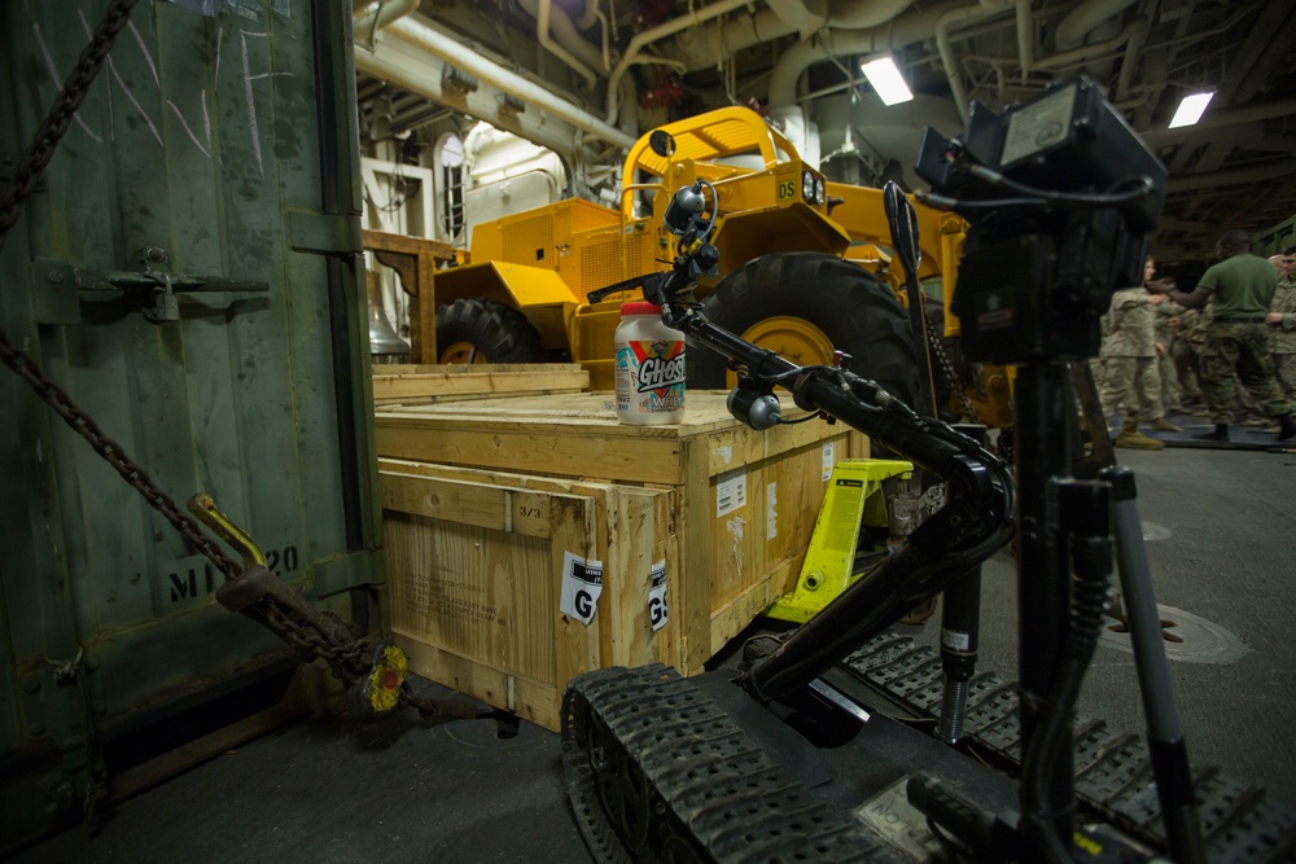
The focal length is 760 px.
Question: Seen from the camera, which is farther off, the spot at x=300, y=191 or the loader tire at x=814, y=312?
Answer: The loader tire at x=814, y=312

Question: please estimate depth for the spot at x=44, y=623
I need it in centimeters.
Answer: 230 centimeters

Question: What depth would a depth sensor at the camera report for the spot at x=465, y=570? I need it in centimeters.
Answer: 292 centimeters

Question: From this vantage point, how far off is the spot at x=156, y=358? I need it in centimeters.
Answer: 247 centimeters

